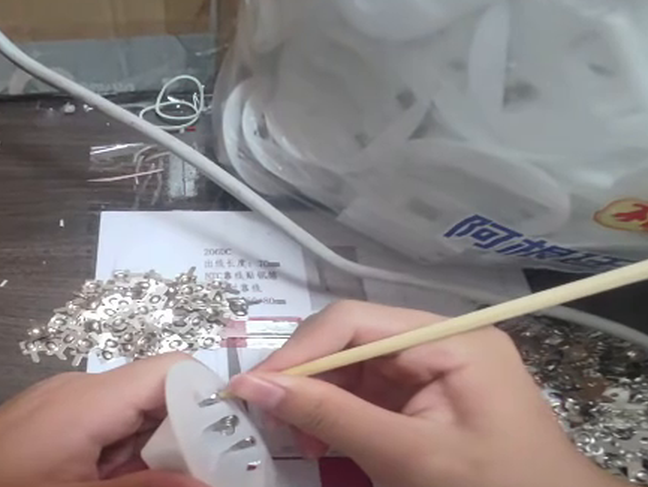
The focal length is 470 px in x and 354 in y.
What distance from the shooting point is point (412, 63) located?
17.2 cm

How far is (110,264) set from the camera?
0.22 metres

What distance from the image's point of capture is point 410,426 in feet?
0.41

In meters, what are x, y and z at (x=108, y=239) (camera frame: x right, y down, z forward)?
(-0.106, -0.007, 0.229)

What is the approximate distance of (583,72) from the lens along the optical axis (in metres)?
0.15

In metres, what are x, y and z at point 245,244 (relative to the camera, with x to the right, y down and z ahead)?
(-0.038, -0.001, 0.246)

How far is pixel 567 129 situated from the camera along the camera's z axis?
0.520 ft

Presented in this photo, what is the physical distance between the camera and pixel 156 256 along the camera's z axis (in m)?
0.23

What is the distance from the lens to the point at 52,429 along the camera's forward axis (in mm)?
100

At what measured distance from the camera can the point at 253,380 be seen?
0.13 meters

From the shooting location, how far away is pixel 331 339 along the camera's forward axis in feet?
0.46

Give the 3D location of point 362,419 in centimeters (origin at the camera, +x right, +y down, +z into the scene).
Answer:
(1.2, 6.2, 12.5)
